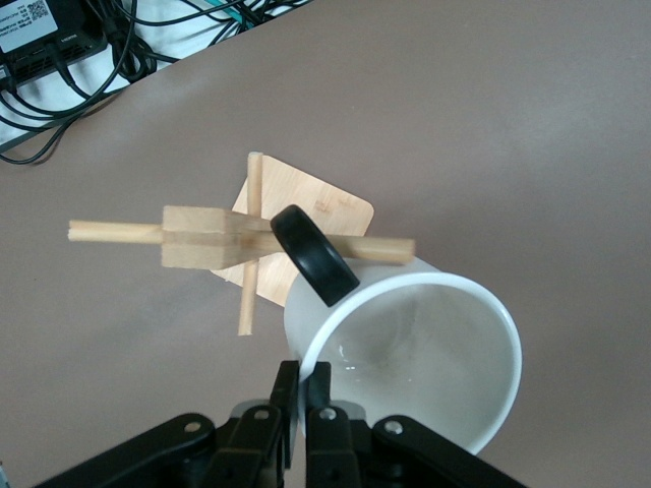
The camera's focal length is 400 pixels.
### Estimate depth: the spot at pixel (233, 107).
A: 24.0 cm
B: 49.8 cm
B

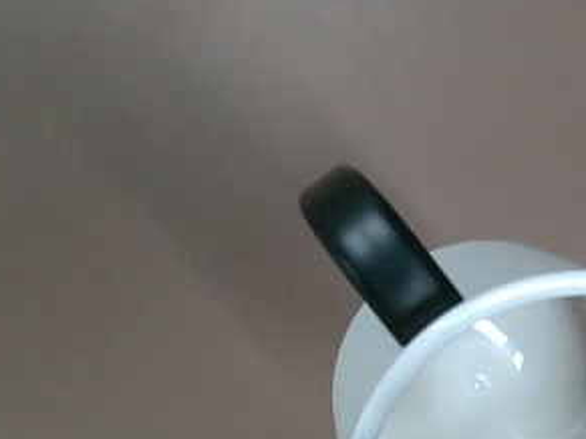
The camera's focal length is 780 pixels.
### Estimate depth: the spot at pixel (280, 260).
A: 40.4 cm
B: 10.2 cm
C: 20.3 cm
A

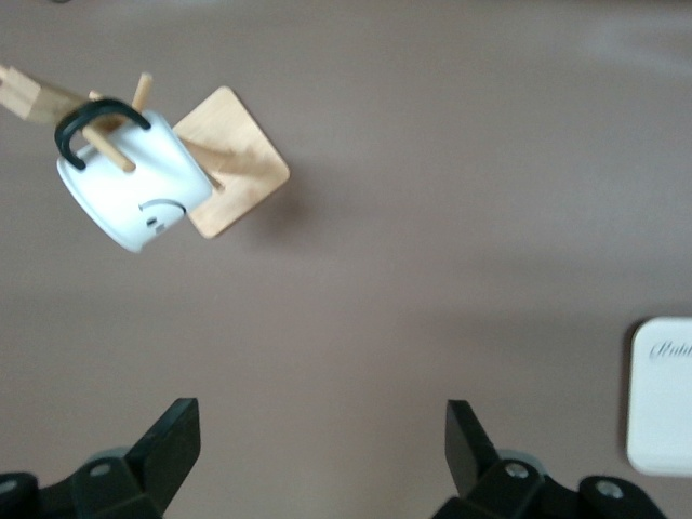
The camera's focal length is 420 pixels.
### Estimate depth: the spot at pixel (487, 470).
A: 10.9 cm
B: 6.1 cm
A

